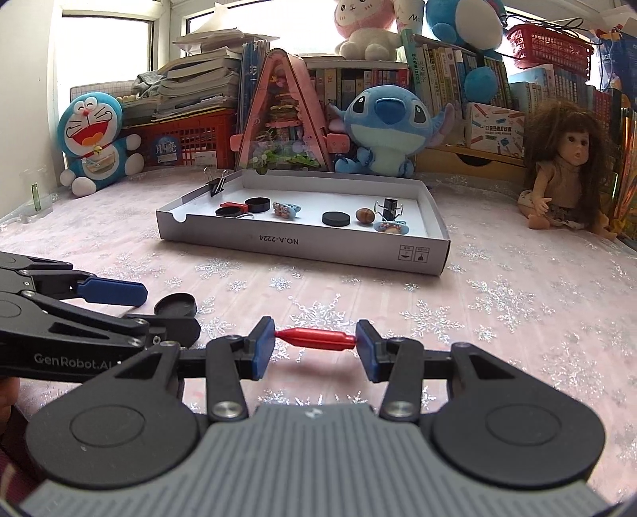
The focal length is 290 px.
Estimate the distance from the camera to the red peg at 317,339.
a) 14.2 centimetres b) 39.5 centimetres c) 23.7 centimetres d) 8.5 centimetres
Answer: a
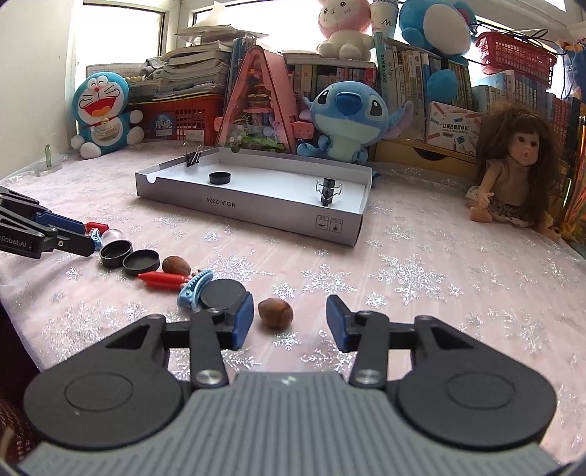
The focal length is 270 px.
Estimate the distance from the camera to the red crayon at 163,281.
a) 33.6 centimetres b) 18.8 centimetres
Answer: b
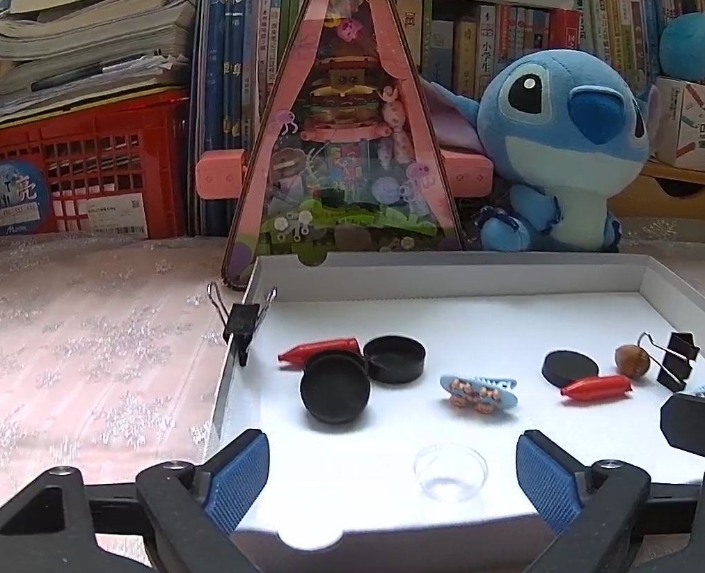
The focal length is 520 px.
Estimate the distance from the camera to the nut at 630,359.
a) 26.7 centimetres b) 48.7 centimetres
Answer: a
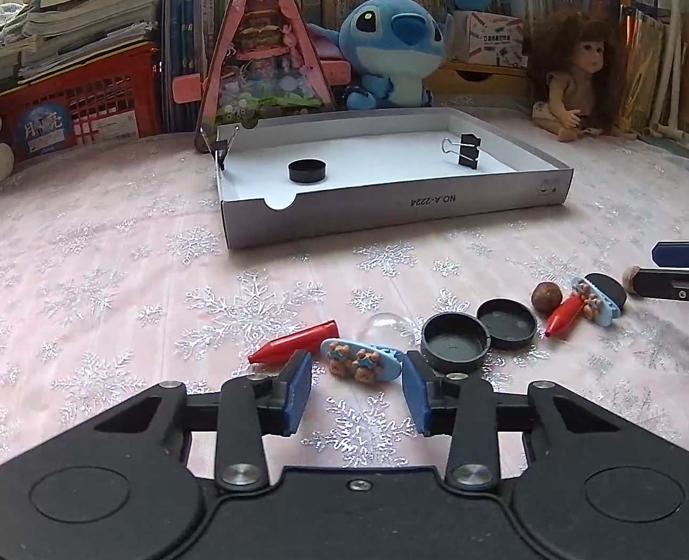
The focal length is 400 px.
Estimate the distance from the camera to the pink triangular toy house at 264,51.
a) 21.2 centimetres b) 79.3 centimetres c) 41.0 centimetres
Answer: c
